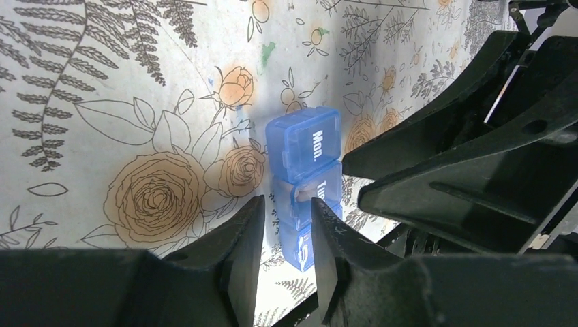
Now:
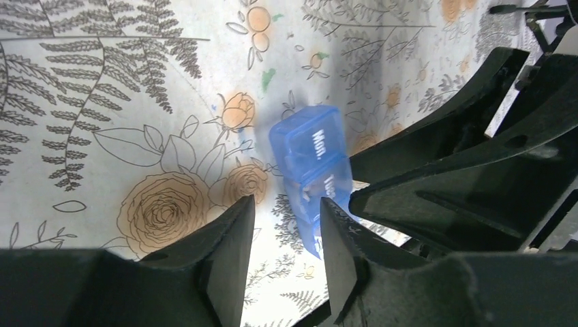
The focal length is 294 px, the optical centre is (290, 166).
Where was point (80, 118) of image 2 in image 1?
[58, 86]
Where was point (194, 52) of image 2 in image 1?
[189, 18]
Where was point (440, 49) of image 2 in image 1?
[433, 33]
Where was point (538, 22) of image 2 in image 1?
[521, 12]
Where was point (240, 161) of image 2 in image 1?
[238, 142]
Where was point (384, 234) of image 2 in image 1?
[375, 220]
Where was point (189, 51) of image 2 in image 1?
[184, 16]
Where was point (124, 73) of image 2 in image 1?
[110, 36]
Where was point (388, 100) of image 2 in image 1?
[384, 83]
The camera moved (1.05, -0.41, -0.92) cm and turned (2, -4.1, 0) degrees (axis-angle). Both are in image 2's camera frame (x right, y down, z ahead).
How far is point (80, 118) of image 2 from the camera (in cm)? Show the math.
Same point in image 1: (58, 86)
Lens distortion: small
With the camera's turn undone = (58, 86) rotated by (-2, 4.1, 0) degrees = (92, 101)
Parallax in y = 101 − 118 = -17 px
Pixels from centre = 101 − 166 = -65 px
Depth = (focal length × move down − pixels from centre × move ahead) ÷ parallax = (294 × (-0.41) − (-65) × (-0.92)) ÷ (-17) = (-120.54 − 59.8) ÷ (-17) = -180.34 ÷ (-17) = 10.6 cm
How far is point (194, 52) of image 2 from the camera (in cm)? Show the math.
Same point in image 1: (189, 18)
Lens distortion: small
With the camera's turn undone = (189, 18) rotated by (-2, 4.1, 0) degrees = (213, 34)
Parallax in x = 213 − 194 = 19 px
Pixels from centre = 213 − 290 = -77 px
Depth = (focal length × move right − pixels from centre × move ahead) ÷ parallax = (294 × 1.05 − (-77) × (-0.92)) ÷ 19 = (308.7 − 70.84) ÷ 19 = 237.86 ÷ 19 = 12.5 cm
